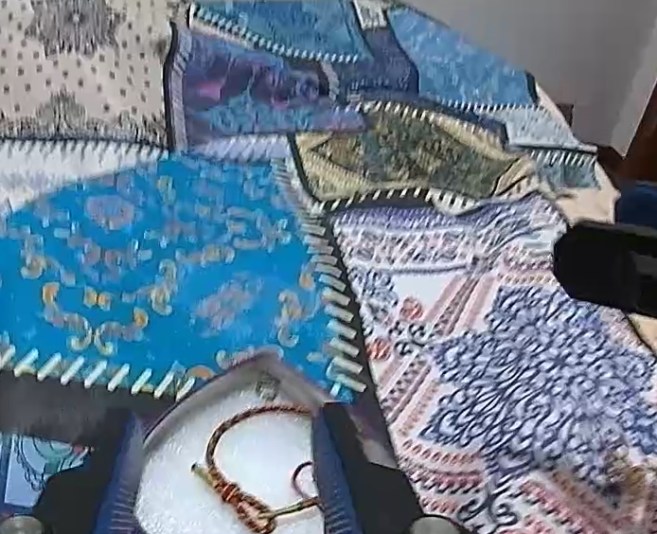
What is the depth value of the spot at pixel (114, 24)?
54.0 cm
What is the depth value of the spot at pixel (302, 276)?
31.6 cm
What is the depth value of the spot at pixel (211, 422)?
21.9 cm
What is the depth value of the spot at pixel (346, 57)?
76.2 cm
